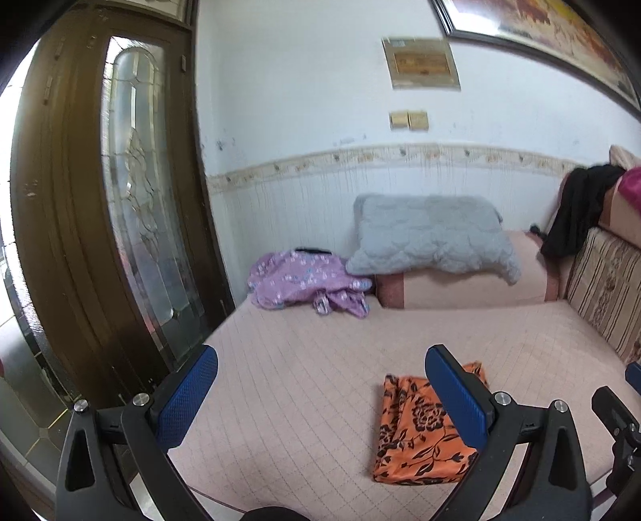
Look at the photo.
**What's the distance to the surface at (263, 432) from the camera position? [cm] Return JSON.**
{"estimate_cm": 42.6}

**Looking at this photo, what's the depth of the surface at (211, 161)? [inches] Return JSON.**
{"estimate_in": 44.9}

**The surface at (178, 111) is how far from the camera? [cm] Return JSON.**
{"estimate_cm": 87.3}

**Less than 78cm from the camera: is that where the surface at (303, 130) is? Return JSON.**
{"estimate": false}

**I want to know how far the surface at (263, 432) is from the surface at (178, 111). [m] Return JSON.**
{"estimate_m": 1.358}

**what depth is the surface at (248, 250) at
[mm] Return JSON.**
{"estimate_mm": 1345}

